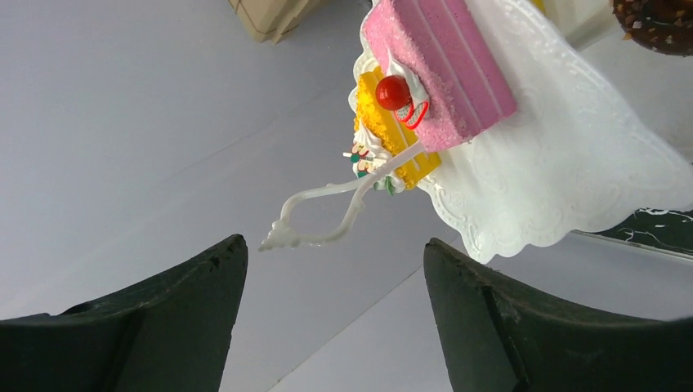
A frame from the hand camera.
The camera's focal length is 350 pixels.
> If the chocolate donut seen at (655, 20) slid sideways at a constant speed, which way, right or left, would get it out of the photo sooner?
right
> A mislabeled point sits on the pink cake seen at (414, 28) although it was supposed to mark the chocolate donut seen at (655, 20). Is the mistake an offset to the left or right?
left
